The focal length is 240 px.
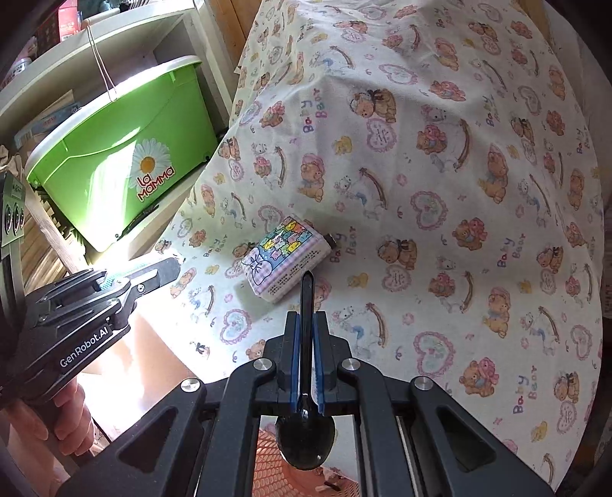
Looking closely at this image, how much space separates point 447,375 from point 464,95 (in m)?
0.220

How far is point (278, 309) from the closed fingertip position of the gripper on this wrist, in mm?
83

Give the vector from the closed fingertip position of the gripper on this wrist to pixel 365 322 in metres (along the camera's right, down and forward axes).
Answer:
(0.046, 0.015, 0.048)

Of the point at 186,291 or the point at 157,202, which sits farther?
the point at 157,202

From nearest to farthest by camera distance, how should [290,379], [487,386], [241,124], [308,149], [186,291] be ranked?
[290,379]
[487,386]
[308,149]
[241,124]
[186,291]

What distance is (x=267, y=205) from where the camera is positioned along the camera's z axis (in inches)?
10.16

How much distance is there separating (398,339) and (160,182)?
516mm

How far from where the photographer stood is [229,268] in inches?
10.30

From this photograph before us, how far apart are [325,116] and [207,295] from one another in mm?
214

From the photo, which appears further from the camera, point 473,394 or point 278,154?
point 278,154

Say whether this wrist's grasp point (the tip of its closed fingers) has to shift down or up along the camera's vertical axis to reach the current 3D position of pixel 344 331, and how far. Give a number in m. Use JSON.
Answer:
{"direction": "down", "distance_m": 0.021}

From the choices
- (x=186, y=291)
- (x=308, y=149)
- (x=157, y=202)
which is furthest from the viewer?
(x=157, y=202)

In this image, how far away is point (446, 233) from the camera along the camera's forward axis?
7.11 inches

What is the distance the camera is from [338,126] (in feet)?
0.573

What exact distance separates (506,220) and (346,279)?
15.7cm

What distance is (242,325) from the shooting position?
0.667 feet

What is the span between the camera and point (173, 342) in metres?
0.207

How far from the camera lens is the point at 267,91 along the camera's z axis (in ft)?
0.706

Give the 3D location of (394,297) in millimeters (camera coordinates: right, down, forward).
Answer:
(74, 33, 185)

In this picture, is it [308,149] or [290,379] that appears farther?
[308,149]

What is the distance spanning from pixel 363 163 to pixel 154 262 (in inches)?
7.19

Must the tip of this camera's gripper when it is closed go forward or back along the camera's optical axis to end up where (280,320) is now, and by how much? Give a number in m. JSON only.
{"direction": "forward", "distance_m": 0.069}

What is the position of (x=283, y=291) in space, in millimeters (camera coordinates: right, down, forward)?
(-19, 30, 205)

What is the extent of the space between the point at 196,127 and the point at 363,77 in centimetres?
45.6

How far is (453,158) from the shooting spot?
14.3cm

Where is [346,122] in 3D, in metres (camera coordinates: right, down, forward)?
(0.034, -0.112, 0.170)

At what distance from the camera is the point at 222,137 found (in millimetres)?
528
